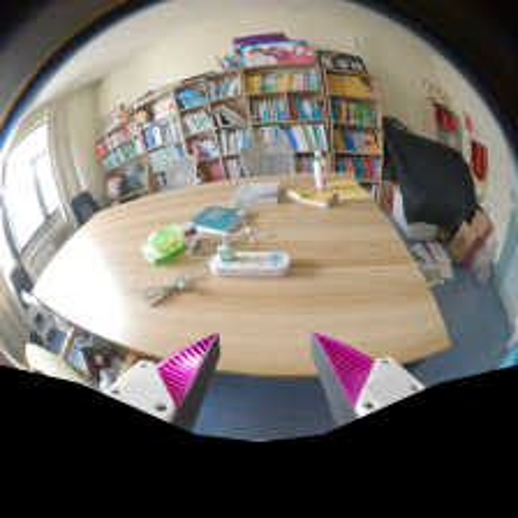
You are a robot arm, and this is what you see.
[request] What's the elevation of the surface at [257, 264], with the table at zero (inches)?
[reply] About 1.2 in.
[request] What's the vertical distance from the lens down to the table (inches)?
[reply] About 15.5 in.
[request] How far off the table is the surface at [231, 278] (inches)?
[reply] About 0.0 in.
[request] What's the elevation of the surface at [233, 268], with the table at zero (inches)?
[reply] About 1.2 in.
